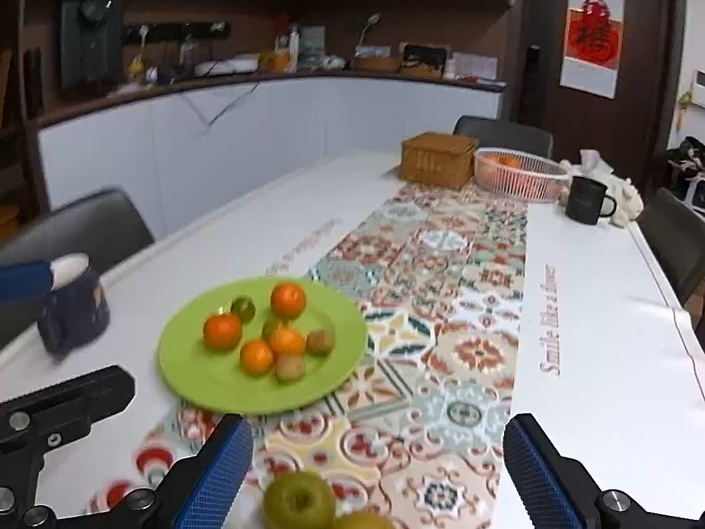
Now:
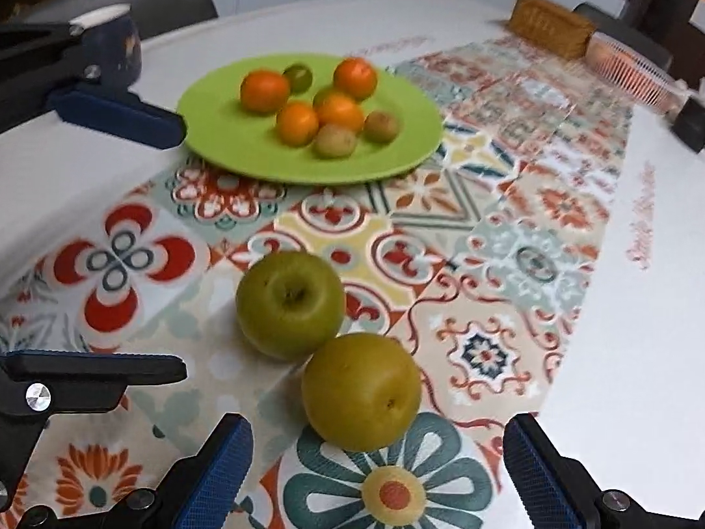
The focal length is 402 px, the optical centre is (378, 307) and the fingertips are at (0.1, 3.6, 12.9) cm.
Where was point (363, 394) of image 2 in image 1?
out of view
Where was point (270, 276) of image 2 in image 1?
[282, 493]
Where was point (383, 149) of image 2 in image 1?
[326, 361]
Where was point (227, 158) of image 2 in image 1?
[212, 400]
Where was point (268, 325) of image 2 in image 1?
[290, 522]
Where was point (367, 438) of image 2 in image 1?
out of view
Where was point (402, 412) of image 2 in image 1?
out of view
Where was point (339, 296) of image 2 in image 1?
[329, 491]
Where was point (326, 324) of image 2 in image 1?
[326, 512]
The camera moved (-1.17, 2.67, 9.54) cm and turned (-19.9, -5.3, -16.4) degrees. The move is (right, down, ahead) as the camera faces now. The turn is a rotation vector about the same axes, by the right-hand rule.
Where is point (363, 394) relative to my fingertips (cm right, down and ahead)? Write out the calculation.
In image 1: out of view, so can't triangulate
Estimated depth ≈ 14.1 cm
Right of the camera = (x - centre x) * depth / focal length = (363 - 378) * 14.1 / 402 = -0.5 cm
Down from the camera = (y - centre y) * depth / focal length = (394 - 307) * 14.1 / 402 = 3.1 cm
Offset = (right, down, depth) - fingertips = (-0.5, 3.1, 14.1) - (0.1, 3.6, 12.9) = (-0.6, -0.5, 1.2) cm
Between the fingers? maybe
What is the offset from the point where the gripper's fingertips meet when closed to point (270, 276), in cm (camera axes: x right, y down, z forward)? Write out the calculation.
In image 1: (282, 493)
Lens distortion: too large to triangulate
Estimated depth ≈ 16.3 cm
Right of the camera = (x - centre x) * depth / focal length = (270 - 378) * 16.3 / 402 = -4.4 cm
Down from the camera = (y - centre y) * depth / focal length = (276 - 307) * 16.3 / 402 = -1.3 cm
Offset = (right, down, depth) - fingertips = (-4.4, -1.3, 16.3) - (0.1, 3.6, 12.9) = (-4.5, -4.9, 3.4) cm
Between the fingers? no
